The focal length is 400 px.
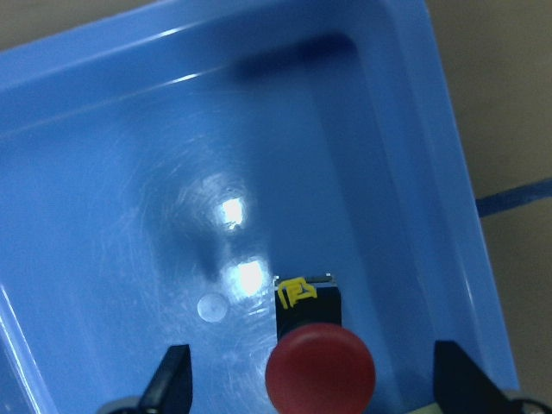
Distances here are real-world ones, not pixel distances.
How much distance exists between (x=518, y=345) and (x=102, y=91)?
0.25 m

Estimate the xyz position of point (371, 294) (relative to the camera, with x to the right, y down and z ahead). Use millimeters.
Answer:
(49, 45, 210)

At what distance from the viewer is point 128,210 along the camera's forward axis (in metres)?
0.20

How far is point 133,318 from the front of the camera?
20.8cm

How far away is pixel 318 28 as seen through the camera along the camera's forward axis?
0.19 meters

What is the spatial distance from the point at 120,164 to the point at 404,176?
0.14m

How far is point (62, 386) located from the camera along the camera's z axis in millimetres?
211

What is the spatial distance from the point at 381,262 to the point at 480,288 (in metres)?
0.05

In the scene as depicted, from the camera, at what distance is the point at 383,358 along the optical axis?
215 millimetres

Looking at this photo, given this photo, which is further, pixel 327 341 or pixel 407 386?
pixel 407 386

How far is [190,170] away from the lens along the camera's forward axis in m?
0.20

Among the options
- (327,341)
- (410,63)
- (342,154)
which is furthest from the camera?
(342,154)

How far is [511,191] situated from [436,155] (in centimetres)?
6.3

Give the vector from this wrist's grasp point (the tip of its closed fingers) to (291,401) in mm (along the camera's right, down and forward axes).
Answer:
(-8, 9, -22)

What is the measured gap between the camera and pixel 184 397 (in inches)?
5.28

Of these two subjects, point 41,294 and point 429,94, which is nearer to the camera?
point 429,94

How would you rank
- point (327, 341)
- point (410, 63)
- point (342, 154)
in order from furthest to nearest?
point (342, 154)
point (410, 63)
point (327, 341)

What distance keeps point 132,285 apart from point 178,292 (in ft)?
0.08

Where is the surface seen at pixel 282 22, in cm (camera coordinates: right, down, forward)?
(0.2, -8.4, 18.1)

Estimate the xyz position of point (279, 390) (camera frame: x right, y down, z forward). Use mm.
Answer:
(0, 63, 138)

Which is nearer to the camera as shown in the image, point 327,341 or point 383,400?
point 327,341

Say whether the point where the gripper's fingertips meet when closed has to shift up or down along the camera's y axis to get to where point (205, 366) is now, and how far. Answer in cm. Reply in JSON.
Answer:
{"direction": "down", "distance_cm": 2.6}

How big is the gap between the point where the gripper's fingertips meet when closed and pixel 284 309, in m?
0.02

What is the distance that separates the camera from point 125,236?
20.2 centimetres

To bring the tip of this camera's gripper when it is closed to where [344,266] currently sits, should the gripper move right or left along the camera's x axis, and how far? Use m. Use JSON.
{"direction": "right", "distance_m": 0.022}

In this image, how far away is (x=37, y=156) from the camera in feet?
0.64

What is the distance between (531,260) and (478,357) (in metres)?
0.06
